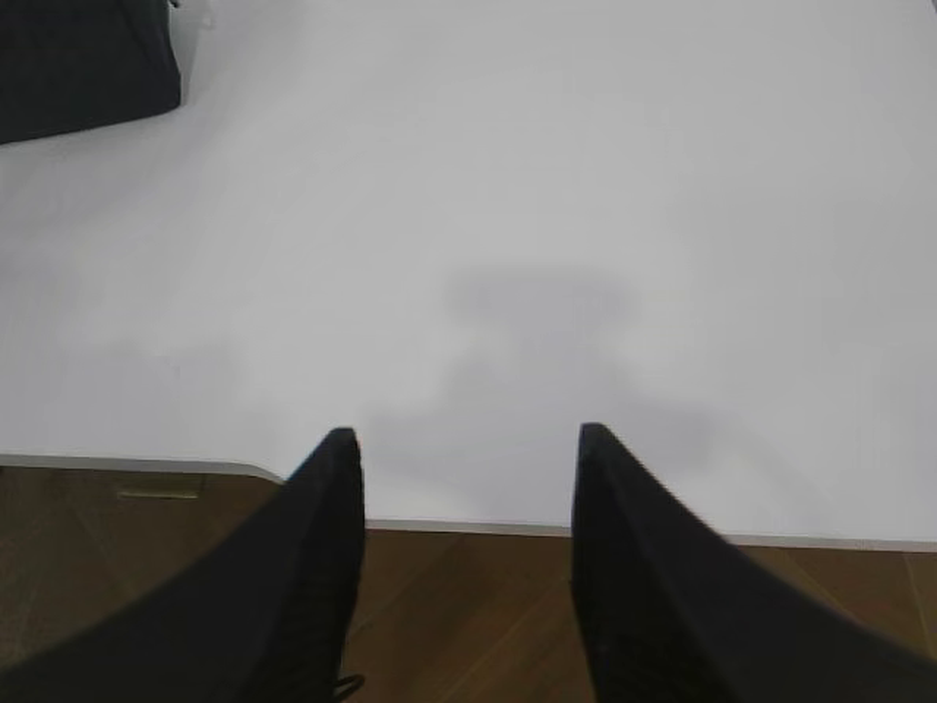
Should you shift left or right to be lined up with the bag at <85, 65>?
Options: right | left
left
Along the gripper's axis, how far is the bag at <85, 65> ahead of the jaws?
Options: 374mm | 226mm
374mm
